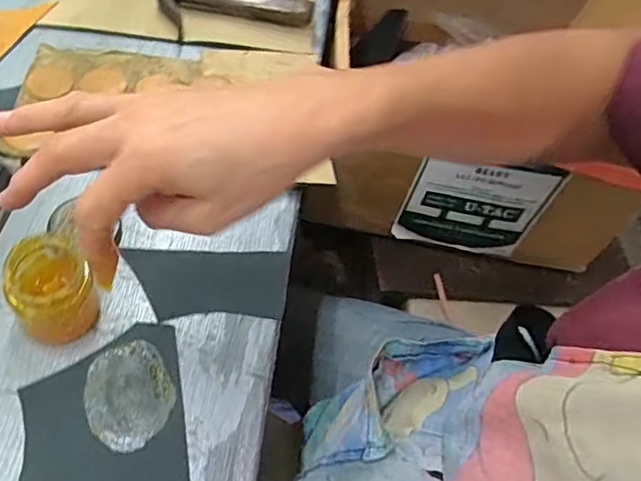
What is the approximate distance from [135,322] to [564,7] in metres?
0.759

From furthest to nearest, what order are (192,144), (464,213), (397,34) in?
1. (397,34)
2. (464,213)
3. (192,144)

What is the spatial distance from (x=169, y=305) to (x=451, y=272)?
411mm

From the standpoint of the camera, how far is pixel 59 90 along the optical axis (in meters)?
0.495

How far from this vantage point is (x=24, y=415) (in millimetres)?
356

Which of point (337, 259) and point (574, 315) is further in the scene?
point (337, 259)

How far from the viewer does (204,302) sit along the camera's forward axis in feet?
1.414

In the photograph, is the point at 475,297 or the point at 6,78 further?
the point at 475,297

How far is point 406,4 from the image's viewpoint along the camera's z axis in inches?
33.02

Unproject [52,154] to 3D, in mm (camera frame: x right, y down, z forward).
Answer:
(-134, -43, 264)

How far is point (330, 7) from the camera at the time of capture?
64.0 centimetres

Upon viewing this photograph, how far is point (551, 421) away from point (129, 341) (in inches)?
10.12

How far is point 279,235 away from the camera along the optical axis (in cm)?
46.4

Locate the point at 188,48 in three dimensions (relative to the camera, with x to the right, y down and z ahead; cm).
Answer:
(-13.7, -20.1, 57.1)

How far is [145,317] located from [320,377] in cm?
28.1

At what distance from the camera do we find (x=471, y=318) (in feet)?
2.401

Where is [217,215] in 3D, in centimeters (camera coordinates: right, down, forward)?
(-5.0, -1.2, 26.9)

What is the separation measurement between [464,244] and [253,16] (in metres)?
0.363

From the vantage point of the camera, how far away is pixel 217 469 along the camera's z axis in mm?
370

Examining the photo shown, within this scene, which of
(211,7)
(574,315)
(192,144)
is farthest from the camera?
(211,7)

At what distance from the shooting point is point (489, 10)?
860 mm

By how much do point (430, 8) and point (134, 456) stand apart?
2.393 feet
